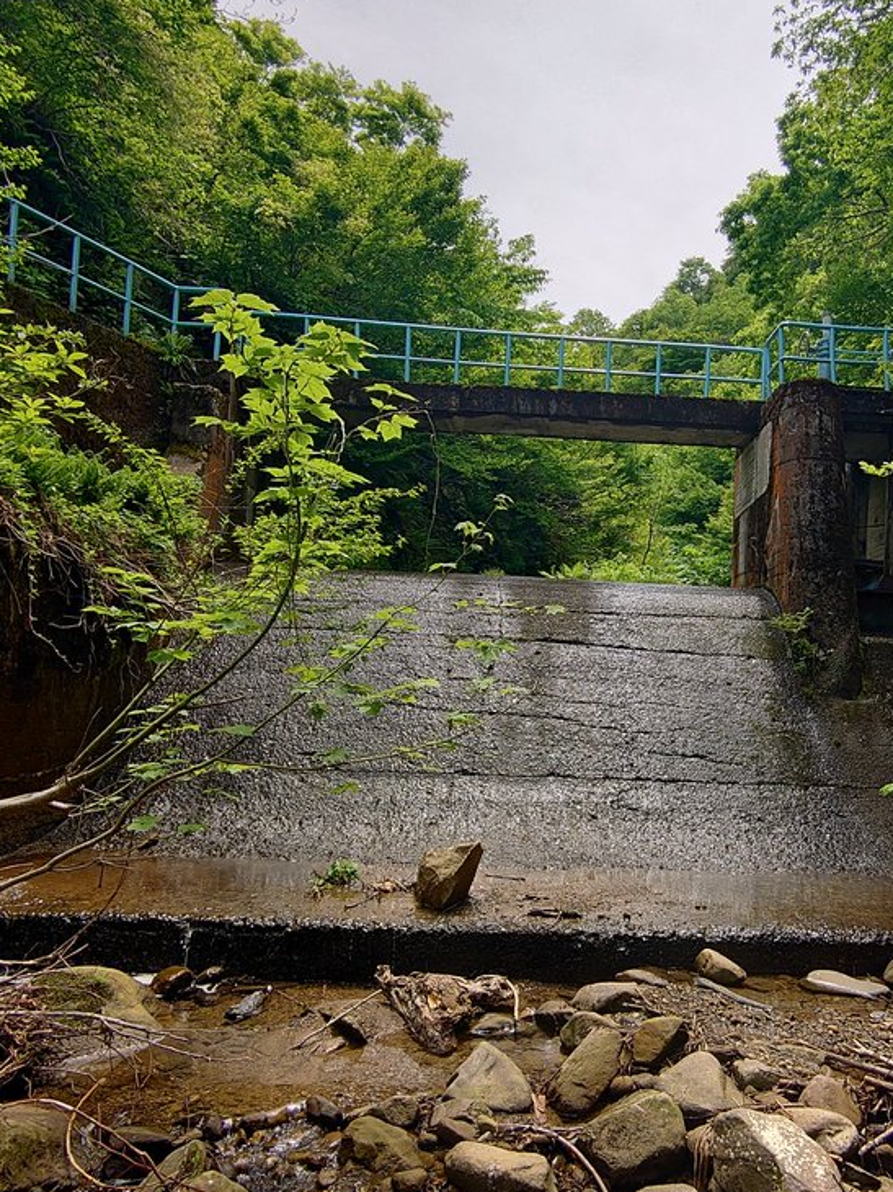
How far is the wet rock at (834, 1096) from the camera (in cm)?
259.0
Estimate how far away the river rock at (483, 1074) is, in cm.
267.6
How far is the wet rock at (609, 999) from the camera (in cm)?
336.3
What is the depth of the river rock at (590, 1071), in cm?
268.0
